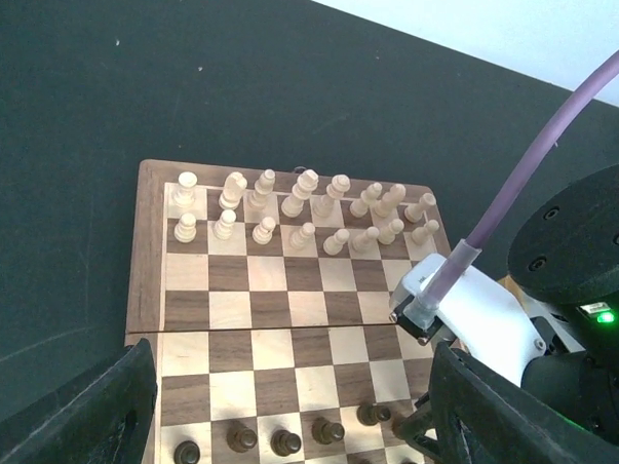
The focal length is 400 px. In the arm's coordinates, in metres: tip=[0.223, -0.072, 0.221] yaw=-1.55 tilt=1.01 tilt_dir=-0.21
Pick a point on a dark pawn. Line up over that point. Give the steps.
Dark pawn: pixel (186, 453)
Where the gripper would land: (194, 423)
Offset right in the picture: about -0.003 m
Offset up in the picture: about -0.017 m
Picture right, in the arm's axes = (cos(yaw), sin(yaw)) = (cos(-1.55), sin(-1.55)) = (0.021, -1.000)
Picture up, in the arm's axes = (-sin(yaw), cos(yaw)) = (1.000, 0.021)
Move = offset right * picture right + offset up * picture up = -0.003 * (0.021, -1.000) + (-0.017) * (1.000, 0.021) = (-0.017, 0.003) m
Target = tip + move = (0.223, -0.072) + (-0.017, 0.003) = (0.206, -0.069) m
Length of the move = sqrt((-0.017)^2 + 0.003^2) = 0.017 m
Lined up before the move (within 0.02 m)? 0.017 < 0.02, so yes
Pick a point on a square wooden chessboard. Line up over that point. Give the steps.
Square wooden chessboard: pixel (273, 337)
Where the gripper would land: (194, 423)
Offset right in the picture: about 0.050 m
Offset up in the picture: about 0.059 m
Picture right, in the arm's axes = (cos(yaw), sin(yaw)) = (cos(-1.55), sin(-1.55)) = (0.021, -1.000)
Picture up, in the arm's axes = (-sin(yaw), cos(yaw)) = (1.000, 0.021)
Move = offset right * picture right + offset up * picture up = 0.050 * (0.021, -1.000) + 0.059 * (1.000, 0.021) = (0.060, -0.049) m
Target = tip + move = (0.223, -0.072) + (0.060, -0.049) = (0.283, -0.121) m
Length of the move = sqrt(0.060^2 + (-0.049)^2) = 0.077 m
Lined up before the move (within 0.02 m)? 0.077 >= 0.02, so no
